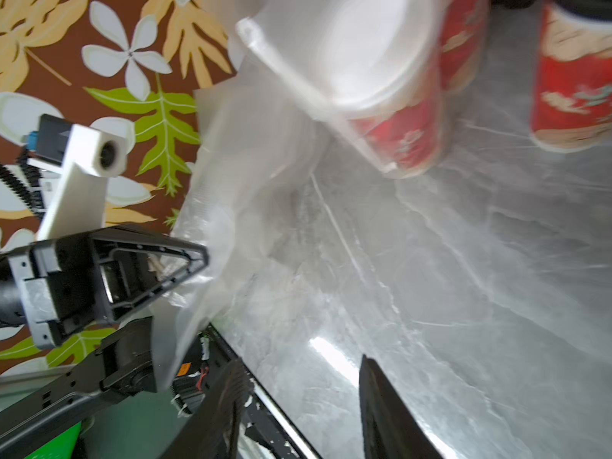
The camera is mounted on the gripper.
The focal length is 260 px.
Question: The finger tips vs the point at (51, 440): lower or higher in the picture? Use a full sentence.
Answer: In the picture, the finger tips appear higher than the point at (51, 440).

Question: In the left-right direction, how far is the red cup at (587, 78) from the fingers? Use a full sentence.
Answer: I need to move sideways to line up with the red cup at (587, 78), and the move is 18.0 centimetres right.

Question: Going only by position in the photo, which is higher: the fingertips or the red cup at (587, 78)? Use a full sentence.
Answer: In the photo, the red cup at (587, 78) appears higher than the fingertips.

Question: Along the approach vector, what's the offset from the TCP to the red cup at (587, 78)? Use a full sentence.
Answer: The forward distance from the fingertips along the tool axis to the red cup at (587, 78) is 12.0 centimetres.

